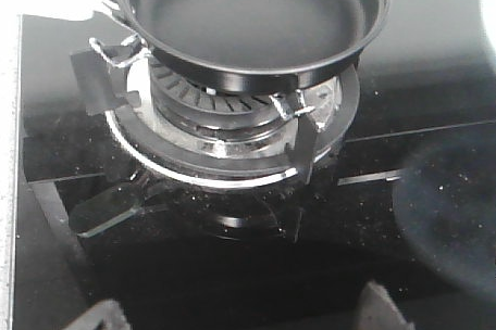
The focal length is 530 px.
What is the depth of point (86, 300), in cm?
30.0
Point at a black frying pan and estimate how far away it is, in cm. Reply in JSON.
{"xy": [237, 39], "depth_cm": 32.4}
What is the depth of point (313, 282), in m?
0.311
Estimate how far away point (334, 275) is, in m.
0.315
